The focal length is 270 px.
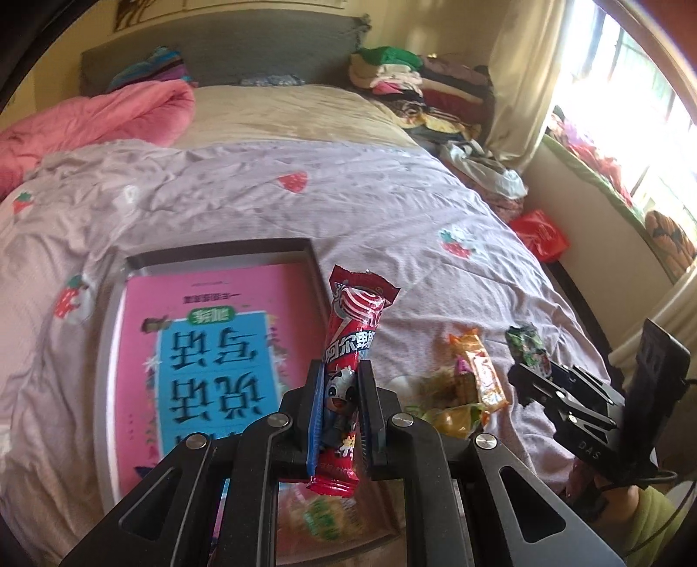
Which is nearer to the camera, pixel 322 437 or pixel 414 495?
pixel 414 495

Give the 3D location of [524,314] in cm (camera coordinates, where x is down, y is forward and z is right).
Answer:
(2.4, 33.9, 27.3)

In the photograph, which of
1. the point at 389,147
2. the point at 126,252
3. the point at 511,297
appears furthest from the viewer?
the point at 389,147

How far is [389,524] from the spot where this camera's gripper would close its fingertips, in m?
0.14

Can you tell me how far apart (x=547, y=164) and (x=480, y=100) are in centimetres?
60.9

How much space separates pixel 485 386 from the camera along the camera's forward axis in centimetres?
23.6

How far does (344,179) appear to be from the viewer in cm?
46.1

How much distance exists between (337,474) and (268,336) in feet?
0.56

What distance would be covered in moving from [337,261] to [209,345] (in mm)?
180

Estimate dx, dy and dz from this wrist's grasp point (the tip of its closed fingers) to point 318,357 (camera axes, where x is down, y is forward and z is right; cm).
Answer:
(1.9, 11.4, -2.2)

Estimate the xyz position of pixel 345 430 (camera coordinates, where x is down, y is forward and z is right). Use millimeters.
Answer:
(55, 103, 1)

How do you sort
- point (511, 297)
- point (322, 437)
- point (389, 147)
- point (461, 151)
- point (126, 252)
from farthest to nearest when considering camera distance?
point (461, 151)
point (389, 147)
point (511, 297)
point (126, 252)
point (322, 437)

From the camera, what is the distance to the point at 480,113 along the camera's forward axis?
1.29 meters

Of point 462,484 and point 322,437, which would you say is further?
point 322,437

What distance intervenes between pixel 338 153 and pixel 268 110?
511mm

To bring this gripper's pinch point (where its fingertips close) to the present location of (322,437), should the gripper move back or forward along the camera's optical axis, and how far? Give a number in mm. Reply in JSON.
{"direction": "back", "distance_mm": 30}

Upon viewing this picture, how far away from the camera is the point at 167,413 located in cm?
18.0

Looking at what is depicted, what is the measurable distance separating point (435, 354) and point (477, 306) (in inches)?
3.97

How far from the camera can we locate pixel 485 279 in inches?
13.95

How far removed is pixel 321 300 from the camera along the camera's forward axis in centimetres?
26.9

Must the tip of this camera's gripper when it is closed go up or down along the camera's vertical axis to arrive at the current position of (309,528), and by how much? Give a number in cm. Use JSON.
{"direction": "down", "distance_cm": 11.8}

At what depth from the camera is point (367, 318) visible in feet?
0.43

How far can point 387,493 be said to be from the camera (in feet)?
0.51

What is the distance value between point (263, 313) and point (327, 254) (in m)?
0.12

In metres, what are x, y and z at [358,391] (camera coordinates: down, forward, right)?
(0.036, 0.100, 0.006)

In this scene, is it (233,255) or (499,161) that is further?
(499,161)

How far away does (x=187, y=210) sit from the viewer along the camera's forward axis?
1.119 ft
